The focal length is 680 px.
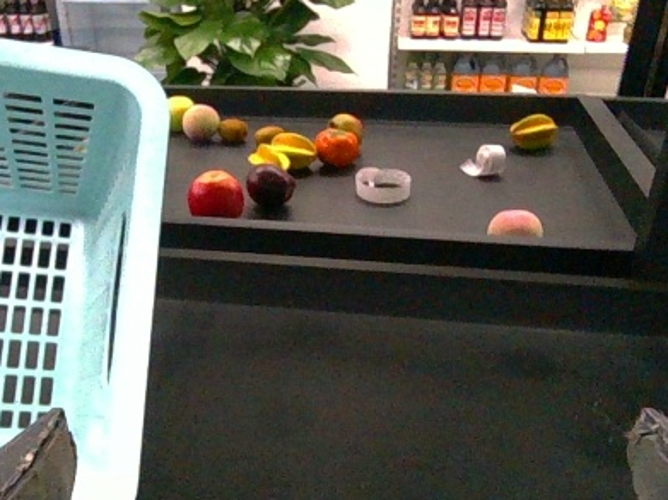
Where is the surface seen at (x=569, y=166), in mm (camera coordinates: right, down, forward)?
(447, -159, 1338)

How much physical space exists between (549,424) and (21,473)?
72.4 cm

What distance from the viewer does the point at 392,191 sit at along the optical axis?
1201 mm

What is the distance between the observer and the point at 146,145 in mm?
400

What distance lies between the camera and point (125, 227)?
41.2 cm

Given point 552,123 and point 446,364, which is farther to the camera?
point 552,123

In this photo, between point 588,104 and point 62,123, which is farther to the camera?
point 588,104

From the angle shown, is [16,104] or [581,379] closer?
[16,104]

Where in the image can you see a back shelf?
(417, 222)

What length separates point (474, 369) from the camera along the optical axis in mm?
810

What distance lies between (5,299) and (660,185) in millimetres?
713

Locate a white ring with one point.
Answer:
[383,185]

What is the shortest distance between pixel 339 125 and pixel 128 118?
955mm

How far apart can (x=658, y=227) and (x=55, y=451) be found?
2.819ft

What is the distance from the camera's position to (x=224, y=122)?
4.732ft

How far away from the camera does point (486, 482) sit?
65.8 cm

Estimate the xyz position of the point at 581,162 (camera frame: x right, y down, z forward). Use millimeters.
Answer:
(475, -167, 1355)

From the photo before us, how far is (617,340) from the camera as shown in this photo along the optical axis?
0.868 metres

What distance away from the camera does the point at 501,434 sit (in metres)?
0.717
